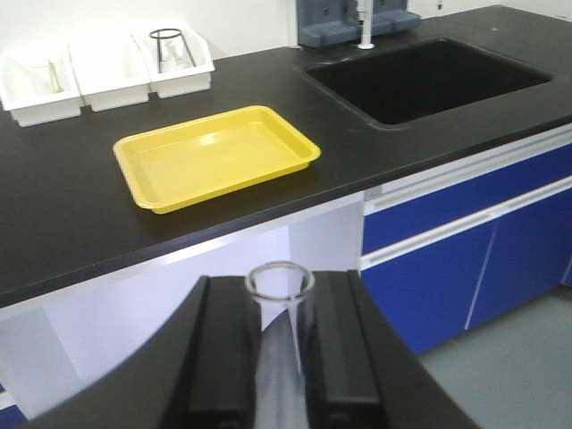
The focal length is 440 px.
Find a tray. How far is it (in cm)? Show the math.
Position in the image: (183, 164)
Opposite edges: (127, 181), (293, 128)
Size in pixels = √((293 − 127)² + (181 − 128)²) = 174 px
True size ≈ 32.9 cm
Distance = focal length × true size / size in pixels = 440 × 32.9 / 174 = 83.2 cm
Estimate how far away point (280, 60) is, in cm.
129.0
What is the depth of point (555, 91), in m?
1.01
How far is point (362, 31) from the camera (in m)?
1.32
